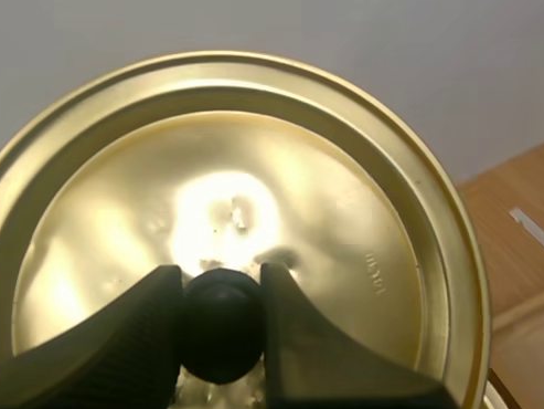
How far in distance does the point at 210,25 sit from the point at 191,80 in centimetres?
12.4

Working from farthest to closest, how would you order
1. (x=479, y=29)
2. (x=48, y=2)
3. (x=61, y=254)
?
(x=479, y=29) → (x=48, y=2) → (x=61, y=254)

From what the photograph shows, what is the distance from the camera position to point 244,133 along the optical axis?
0.16 m

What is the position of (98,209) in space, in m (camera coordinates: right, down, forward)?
(-0.060, 0.002, 0.150)

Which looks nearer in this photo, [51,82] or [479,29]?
[51,82]

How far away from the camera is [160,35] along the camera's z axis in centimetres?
25.1

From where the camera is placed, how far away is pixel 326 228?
154 millimetres

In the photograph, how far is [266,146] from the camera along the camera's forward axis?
156mm

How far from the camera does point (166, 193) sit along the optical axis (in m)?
0.15

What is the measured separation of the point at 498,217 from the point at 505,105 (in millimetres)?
117

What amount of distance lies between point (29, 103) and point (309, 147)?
0.18 m

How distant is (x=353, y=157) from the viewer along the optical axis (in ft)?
0.52

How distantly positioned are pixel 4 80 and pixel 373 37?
24.1 cm

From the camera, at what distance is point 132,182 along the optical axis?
0.15m

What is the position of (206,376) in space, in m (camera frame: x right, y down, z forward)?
(-0.017, 0.046, 0.116)

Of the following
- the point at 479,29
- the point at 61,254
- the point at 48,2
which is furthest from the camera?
the point at 479,29

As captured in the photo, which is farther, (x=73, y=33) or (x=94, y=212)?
(x=73, y=33)

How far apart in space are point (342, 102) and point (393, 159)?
27mm

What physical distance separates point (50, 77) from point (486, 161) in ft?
1.40

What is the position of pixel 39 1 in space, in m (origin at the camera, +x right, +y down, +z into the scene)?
(-0.119, -0.104, 0.214)

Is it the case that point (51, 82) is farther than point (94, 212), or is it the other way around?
point (51, 82)

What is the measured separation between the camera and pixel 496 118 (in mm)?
424

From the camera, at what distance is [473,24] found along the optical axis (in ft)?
1.10
